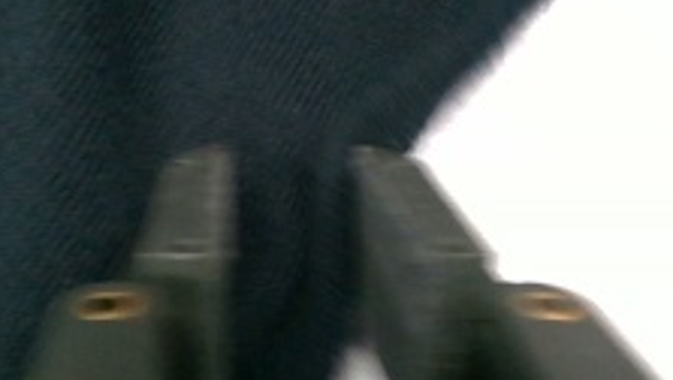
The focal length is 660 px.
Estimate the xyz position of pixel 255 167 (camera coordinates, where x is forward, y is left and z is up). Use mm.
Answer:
(107, 14, 4)

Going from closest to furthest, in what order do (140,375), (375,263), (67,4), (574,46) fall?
(140,375), (375,263), (67,4), (574,46)

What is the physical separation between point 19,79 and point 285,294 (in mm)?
59

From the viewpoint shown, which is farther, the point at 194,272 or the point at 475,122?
the point at 475,122

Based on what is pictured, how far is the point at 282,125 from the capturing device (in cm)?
11.0

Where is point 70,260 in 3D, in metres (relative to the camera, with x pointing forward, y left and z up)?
(0.101, 0.043, -0.011)

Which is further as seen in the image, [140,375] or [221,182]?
[221,182]

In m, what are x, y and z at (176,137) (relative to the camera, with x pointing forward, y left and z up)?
(0.108, 0.027, 0.009)

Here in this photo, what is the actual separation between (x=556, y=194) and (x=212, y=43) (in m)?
0.074

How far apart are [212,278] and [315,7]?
0.061m

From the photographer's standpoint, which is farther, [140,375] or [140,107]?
[140,107]

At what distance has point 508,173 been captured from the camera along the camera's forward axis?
12.9 cm

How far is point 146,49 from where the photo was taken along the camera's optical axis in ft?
0.375

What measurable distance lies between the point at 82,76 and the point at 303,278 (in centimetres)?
5.1

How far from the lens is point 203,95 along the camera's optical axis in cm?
11.1

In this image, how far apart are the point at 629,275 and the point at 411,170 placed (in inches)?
2.45

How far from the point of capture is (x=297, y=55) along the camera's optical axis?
0.376 ft

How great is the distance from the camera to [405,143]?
0.109 meters

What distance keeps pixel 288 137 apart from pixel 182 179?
0.93 inches

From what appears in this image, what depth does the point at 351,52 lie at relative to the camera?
0.115 metres

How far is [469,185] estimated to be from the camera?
12.2 cm

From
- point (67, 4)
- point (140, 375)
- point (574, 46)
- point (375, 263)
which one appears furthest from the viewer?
point (574, 46)

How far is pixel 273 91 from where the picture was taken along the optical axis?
0.367 ft
